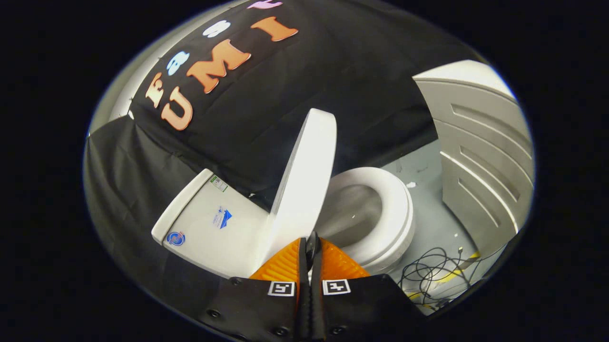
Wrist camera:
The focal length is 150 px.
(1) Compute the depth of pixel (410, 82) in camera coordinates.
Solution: 67.4 cm
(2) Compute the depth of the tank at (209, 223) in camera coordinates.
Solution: 42.1 cm
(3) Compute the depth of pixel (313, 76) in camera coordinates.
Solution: 75.2 cm
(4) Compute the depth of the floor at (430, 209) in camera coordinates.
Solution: 50.6 cm
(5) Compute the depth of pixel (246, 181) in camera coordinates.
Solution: 127.7 cm
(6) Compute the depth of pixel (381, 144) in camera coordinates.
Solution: 104.2 cm
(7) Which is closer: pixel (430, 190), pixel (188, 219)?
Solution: pixel (188, 219)
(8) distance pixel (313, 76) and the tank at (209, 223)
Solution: 101.4 cm
